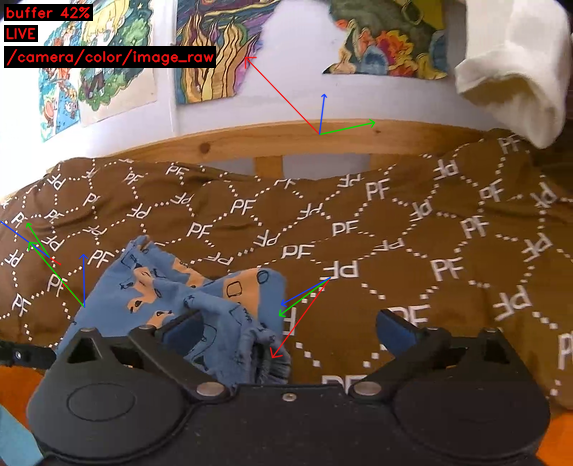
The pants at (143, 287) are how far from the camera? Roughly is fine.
roughly 230 mm

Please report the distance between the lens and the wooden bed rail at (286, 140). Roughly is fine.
roughly 403 mm

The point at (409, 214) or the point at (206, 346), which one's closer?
the point at (206, 346)

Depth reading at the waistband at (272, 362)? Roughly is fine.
roughly 148 mm

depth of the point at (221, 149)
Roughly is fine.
roughly 421 mm

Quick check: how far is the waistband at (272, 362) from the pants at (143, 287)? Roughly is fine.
roughly 158 mm

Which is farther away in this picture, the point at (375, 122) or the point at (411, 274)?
the point at (375, 122)

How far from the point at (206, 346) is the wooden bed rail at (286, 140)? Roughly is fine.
roughly 340 mm

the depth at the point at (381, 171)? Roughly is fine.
roughly 339 mm

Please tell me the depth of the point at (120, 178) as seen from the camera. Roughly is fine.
roughly 361 mm

